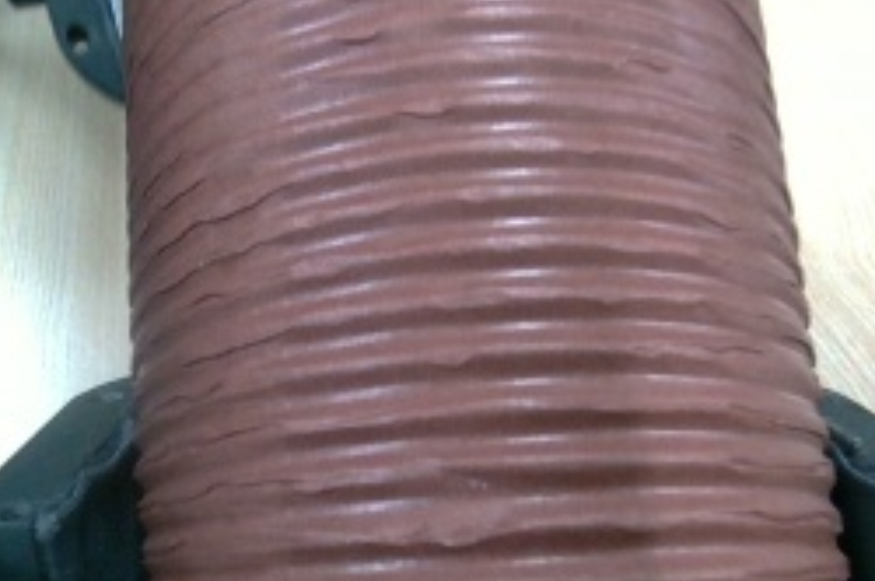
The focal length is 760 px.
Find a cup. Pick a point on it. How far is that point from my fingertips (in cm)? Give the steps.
Where the fingertips would meet: pixel (446, 421), depth ≈ 11.2 cm
Cup: pixel (470, 274), depth ≈ 5.9 cm
Ahead = object depth − fingertip depth = 5.9 − 11.2 = -5.3 cm
Right of the fingertips ≈ -0.2 cm
Down from the fingertips ≈ -1.4 cm
Total distance = √(ahead² + right² + down²) = √((-5.3)² + (-0.2)² + (-1.4)²) = 5.5 cm
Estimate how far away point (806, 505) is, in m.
0.065
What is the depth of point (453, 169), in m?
0.060
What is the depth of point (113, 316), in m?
0.239
